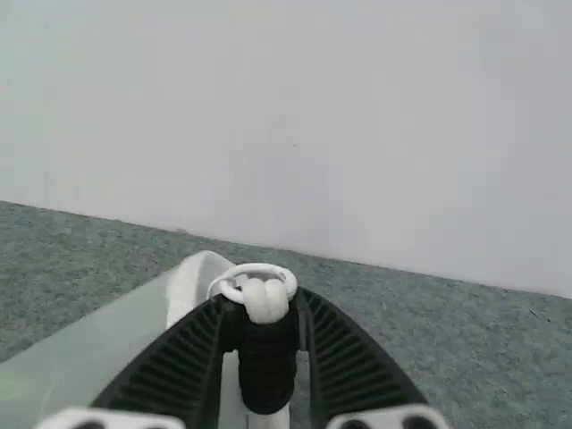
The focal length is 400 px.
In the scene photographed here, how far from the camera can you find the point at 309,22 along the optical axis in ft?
1.12

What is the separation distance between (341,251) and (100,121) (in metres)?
0.28

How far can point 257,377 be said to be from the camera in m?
0.12

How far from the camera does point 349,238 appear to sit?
44.9 cm

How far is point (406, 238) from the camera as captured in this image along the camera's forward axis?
1.446 feet

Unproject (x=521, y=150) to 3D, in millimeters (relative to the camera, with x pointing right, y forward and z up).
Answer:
(215, 386, 61)

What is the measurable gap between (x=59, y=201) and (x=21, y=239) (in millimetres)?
51

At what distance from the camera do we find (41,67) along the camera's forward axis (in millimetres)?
354

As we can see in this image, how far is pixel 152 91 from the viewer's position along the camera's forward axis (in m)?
0.37

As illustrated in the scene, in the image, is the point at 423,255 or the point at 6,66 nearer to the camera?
the point at 6,66

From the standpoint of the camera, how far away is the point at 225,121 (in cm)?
38.7

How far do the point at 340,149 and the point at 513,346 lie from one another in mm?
270

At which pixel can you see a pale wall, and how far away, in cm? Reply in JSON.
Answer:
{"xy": [286, 107], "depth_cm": 38.2}

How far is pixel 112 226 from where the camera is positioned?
43.5cm

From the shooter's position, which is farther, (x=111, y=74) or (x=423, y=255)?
(x=423, y=255)

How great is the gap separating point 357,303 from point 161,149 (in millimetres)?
252

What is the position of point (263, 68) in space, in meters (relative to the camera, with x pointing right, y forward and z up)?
(-0.029, 0.365, 0.133)
